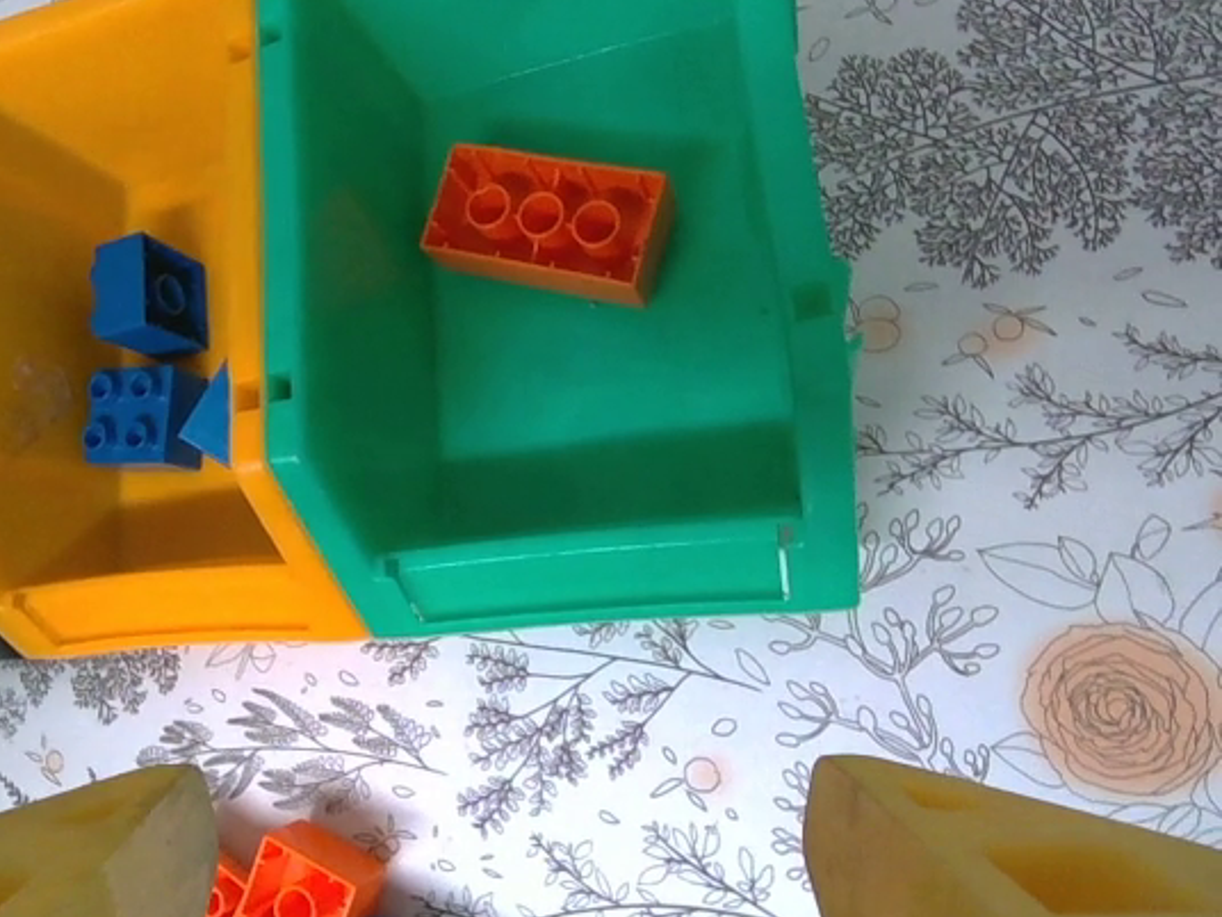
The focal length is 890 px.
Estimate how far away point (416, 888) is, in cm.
25.4
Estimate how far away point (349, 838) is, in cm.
26.3
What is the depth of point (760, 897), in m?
0.22
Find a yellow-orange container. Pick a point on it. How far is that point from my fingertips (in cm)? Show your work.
Where the fingertips would meet: pixel (510, 801), depth ~ 9.3 cm
Yellow-orange container: pixel (78, 122), depth ~ 27.9 cm
Forward = object depth - fingertip depth = 27.9 - 9.3 = 18.6 cm
Right of the fingertips ~ -13.4 cm
Down from the fingertips ~ -14.3 cm
Distance = sqrt(forward**2 + right**2 + down**2) = sqrt(18.6**2 + (-13.4)**2 + (-14.3)**2) = 27.0 cm
